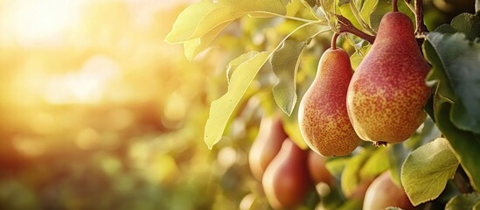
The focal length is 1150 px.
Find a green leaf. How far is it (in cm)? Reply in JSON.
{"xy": [233, 95], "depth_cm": 100.1}
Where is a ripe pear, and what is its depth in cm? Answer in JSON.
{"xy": [389, 85], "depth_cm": 84.6}
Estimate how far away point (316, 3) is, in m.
0.97
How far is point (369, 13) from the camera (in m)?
1.08
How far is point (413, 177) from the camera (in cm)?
99.8
